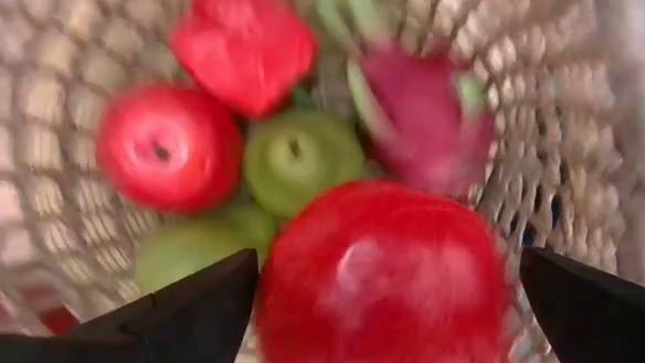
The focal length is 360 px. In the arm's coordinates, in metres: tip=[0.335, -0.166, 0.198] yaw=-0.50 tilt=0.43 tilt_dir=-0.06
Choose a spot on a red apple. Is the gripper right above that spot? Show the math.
Red apple: pixel (380, 292)
Going straight down, the gripper lands at: (389, 264)
Gap right in the picture ~ -0.013 m
Gap up in the picture ~ 0.000 m
Picture right, in the arm's axes = (cos(yaw), sin(yaw)) = (cos(-0.50), sin(-0.50)) = (0.878, -0.479)
Picture up, in the arm's axes = (-sin(yaw), cos(yaw)) = (0.479, 0.878)
Move = gap right * picture right + gap up * picture up = -0.013 * (0.878, -0.479) + 0.000 * (0.479, 0.878) = (-0.011, 0.006) m
Target = tip + move = (0.335, -0.166) + (-0.011, 0.006) = (0.324, -0.160) m
Distance to move = sqrt((-0.011)**2 + 0.006**2) = 0.013 m
Lined up (within 0.02 m)? 0.013 < 0.02, so yes
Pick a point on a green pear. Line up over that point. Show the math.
Green pear: pixel (298, 160)
Going straight down, the gripper lands at: (389, 264)
Gap right in the picture ~ -0.004 m
Gap up in the picture ~ 0.026 m
Picture right, in the arm's axes = (cos(yaw), sin(yaw)) = (cos(-0.50), sin(-0.50)) = (0.878, -0.479)
Picture up, in the arm's axes = (-sin(yaw), cos(yaw)) = (0.479, 0.878)
Move = gap right * picture right + gap up * picture up = -0.004 * (0.878, -0.479) + 0.026 * (0.479, 0.878) = (0.009, 0.025) m
Target = tip + move = (0.335, -0.166) + (0.009, 0.025) = (0.344, -0.141) m
Distance to move = sqrt(0.009**2 + 0.025**2) = 0.027 m
Lined up before moving (within 0.02 m)? 0.027 >= 0.02, so no
